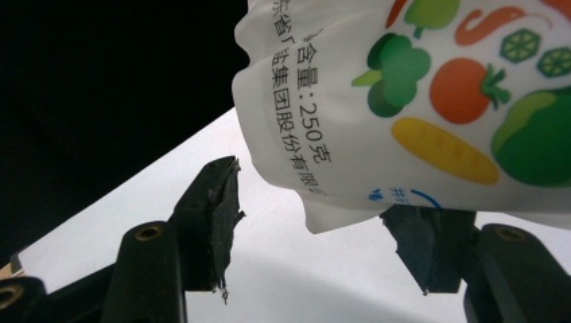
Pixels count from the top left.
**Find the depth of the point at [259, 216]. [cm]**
about 24.0 cm

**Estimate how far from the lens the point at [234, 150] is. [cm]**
about 34.9 cm

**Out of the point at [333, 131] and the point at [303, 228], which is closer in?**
the point at [333, 131]

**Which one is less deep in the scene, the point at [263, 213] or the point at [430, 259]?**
the point at [430, 259]

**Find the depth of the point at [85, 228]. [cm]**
about 31.0 cm

